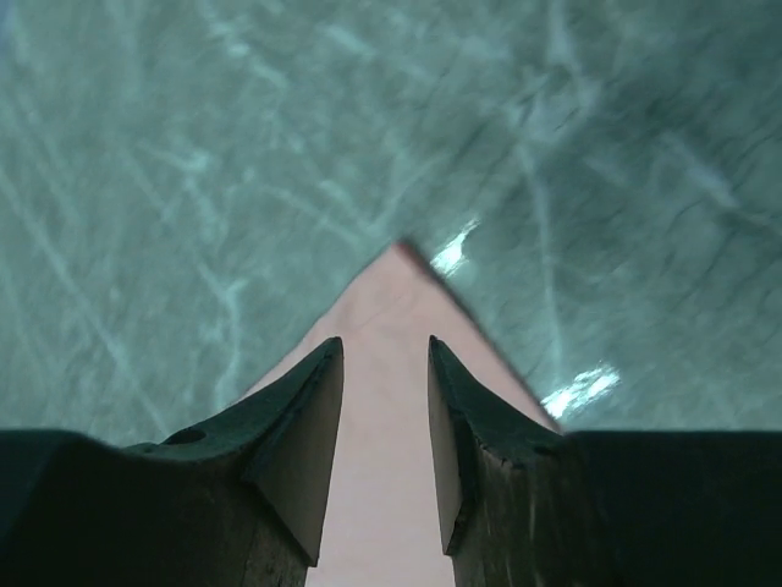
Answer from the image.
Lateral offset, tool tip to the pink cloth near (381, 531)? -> left 0.5cm
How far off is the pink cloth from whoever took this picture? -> about 26.9cm
